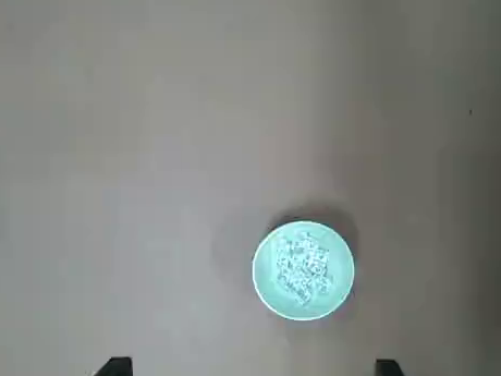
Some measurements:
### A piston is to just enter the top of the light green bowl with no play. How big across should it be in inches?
5

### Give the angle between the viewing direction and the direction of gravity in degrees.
4

